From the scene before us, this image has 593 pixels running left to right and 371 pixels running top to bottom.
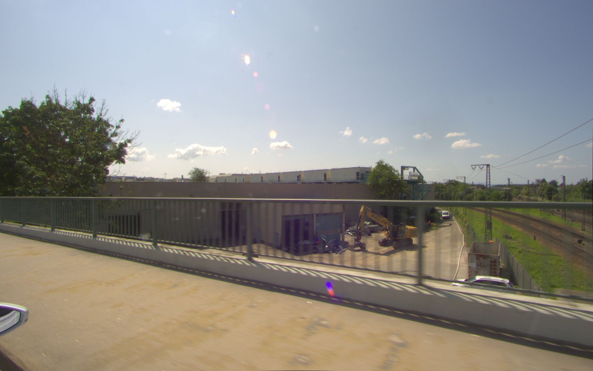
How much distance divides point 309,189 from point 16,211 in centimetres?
5114

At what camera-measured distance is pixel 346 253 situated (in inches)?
1618

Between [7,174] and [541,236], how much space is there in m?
78.4

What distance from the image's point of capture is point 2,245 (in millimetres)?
7547

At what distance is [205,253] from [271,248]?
9132 mm

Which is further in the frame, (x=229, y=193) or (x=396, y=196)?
(x=396, y=196)

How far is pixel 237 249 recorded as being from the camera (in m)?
42.1

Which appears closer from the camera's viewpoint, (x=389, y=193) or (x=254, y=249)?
(x=254, y=249)

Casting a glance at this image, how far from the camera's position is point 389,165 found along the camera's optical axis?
69965mm

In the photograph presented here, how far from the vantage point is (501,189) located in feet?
154

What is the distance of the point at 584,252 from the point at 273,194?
48236 mm

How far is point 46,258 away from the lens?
611 cm

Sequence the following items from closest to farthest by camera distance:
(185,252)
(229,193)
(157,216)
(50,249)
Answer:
(157,216), (50,249), (185,252), (229,193)

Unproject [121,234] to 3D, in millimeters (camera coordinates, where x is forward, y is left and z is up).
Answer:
(6605, 3824, -914)

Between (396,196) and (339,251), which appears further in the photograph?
(396,196)

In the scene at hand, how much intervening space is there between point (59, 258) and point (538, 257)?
51035 mm

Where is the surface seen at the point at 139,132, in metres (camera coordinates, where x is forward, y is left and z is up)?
(19.67, 10.20, 3.66)

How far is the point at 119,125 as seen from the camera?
18.2 m

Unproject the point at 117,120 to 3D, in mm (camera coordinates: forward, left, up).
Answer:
(18645, 11010, 4185)

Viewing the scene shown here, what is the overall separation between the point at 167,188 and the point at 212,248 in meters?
11.5

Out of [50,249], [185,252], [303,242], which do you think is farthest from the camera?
[303,242]

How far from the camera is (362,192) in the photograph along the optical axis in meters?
68.8

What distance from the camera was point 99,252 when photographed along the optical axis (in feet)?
21.2
